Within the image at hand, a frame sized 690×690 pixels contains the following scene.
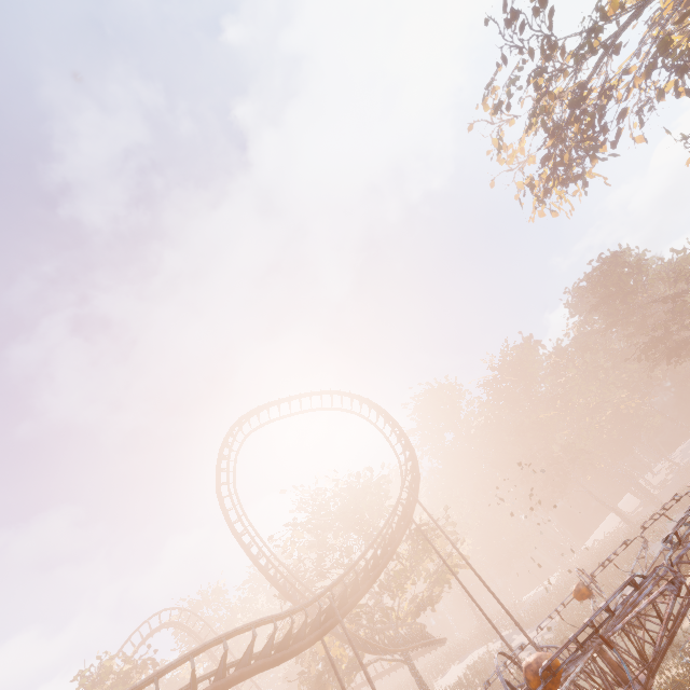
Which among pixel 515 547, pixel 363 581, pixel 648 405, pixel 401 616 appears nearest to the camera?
pixel 363 581

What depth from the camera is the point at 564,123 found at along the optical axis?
24.5m

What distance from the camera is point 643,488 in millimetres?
57188

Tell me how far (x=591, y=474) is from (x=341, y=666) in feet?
248

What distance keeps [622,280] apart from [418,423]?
4392cm

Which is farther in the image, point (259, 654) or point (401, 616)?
point (401, 616)

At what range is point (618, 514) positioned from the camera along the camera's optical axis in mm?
51625

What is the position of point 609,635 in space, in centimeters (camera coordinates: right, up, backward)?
(527, -579, -687)

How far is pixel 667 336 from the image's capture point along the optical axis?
4597 cm

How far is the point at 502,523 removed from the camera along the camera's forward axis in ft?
201

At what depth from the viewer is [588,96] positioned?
907 inches

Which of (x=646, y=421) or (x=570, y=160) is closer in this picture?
(x=570, y=160)

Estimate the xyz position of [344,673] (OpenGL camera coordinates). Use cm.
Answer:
(-4, -2452, -2577)

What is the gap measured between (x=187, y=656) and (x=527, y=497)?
61.7 meters

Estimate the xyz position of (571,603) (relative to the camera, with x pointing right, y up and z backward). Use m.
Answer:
(25.74, -29.28, -39.12)

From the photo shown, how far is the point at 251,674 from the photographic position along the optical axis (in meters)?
12.1

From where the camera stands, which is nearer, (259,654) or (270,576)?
(259,654)

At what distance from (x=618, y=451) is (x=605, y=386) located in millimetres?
29956

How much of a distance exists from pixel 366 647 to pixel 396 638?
3.82m

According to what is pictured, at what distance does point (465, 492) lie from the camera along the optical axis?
203 feet

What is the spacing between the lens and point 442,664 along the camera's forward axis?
45969 millimetres

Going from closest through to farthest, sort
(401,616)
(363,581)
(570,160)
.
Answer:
(363,581), (570,160), (401,616)

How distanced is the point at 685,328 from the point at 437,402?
42.1 metres
